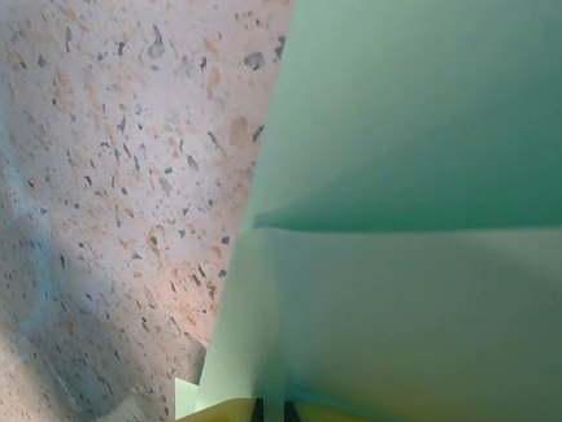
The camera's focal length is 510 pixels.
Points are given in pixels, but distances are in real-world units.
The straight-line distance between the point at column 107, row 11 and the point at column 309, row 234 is 2.1 inches.
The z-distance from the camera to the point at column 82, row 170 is 4.4 inches.
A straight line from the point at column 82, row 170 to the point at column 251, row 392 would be 2.4 inches long.
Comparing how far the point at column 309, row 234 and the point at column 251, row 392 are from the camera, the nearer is the point at column 309, row 234.
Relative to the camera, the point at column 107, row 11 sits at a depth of 3.5 inches.
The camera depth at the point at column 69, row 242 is 5.1 inches.
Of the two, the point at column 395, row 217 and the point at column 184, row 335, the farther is the point at column 184, row 335.
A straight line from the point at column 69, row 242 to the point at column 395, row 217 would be 3.7 inches long.
